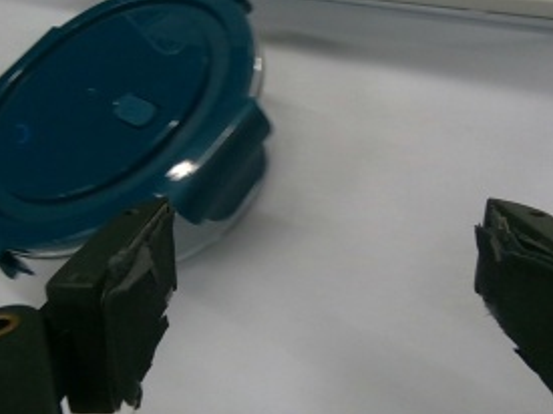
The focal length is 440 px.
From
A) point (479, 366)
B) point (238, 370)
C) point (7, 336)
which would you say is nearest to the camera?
point (7, 336)

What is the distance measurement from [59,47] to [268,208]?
0.133 m

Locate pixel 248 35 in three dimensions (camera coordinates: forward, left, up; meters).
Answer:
(0.180, 0.012, 0.071)

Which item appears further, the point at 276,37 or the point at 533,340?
the point at 276,37

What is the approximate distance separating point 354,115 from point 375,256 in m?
0.081

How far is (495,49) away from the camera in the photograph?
0.723 ft

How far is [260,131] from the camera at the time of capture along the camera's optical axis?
166mm

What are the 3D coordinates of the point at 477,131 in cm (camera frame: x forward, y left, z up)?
(20.2, -9.4, 3.5)

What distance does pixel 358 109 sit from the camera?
230 millimetres

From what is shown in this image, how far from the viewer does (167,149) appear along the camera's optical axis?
6.39 inches

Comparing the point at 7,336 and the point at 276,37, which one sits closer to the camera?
the point at 7,336

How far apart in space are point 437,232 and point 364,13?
153 mm

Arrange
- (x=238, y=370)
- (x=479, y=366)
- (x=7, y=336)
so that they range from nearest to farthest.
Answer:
(x=7, y=336) < (x=479, y=366) < (x=238, y=370)

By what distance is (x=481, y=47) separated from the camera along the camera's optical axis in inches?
8.80

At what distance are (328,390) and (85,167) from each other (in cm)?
12.8

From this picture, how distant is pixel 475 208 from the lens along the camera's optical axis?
7.27 inches

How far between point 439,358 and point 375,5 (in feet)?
0.676

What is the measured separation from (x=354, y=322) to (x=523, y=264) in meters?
0.108

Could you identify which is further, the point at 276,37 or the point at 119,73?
the point at 276,37

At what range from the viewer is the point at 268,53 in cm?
27.6

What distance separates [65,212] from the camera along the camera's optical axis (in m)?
0.164

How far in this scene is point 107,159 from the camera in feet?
0.553

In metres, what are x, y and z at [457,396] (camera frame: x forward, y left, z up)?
(0.154, -0.064, -0.068)
